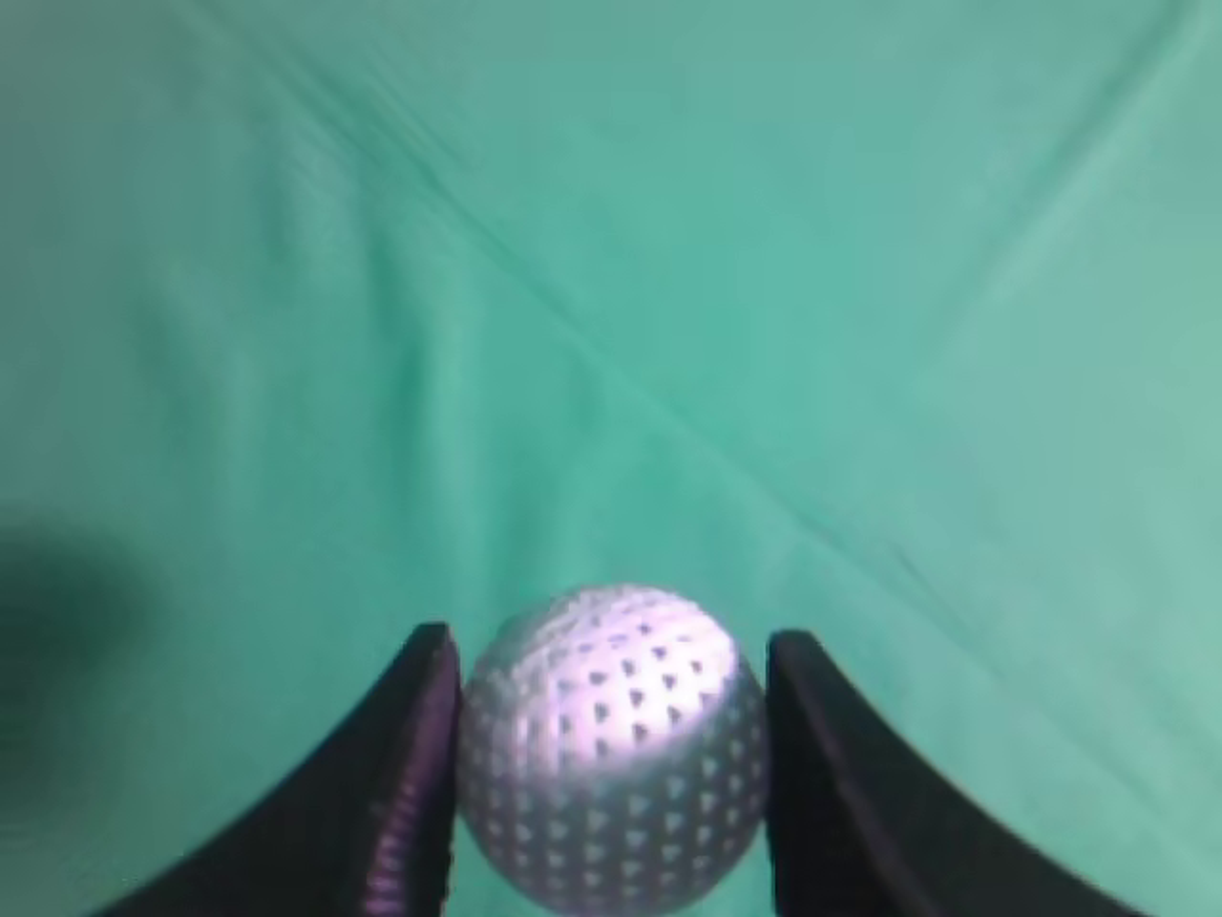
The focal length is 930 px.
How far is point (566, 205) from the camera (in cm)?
31.0
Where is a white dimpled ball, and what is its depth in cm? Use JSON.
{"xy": [613, 755], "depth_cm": 9.9}
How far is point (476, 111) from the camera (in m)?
0.313
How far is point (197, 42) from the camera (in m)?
0.317
